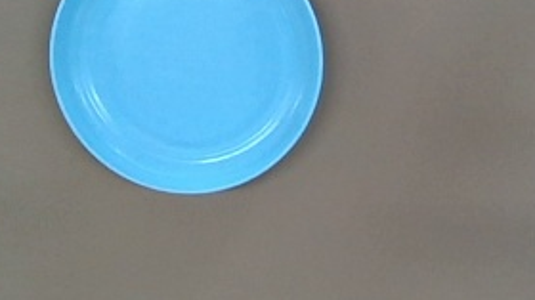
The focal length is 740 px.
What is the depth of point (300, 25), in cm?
54.5
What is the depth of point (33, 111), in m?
0.57
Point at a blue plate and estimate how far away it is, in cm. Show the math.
Location: (184, 60)
Edge pixels: (48, 59), (323, 59)
Span in pixels = 323 − 48 = 275 px
True span ≈ 20.5 cm
Depth = focal length × true span / span in pixels = 740 × 20.5 / 275 = 55.2 cm
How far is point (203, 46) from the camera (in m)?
0.56
